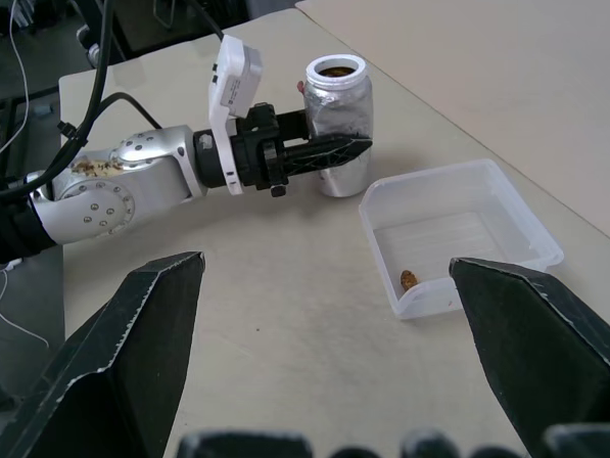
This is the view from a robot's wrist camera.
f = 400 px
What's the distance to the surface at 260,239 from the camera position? Roughly 31.2 centimetres
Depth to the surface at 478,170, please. Roughly 31.0 centimetres
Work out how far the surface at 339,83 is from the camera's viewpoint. Roughly 28.4 centimetres
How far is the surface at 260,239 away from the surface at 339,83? Roughly 12.9 centimetres
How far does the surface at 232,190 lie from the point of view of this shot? Roughly 30.7 centimetres
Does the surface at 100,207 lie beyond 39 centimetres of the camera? No
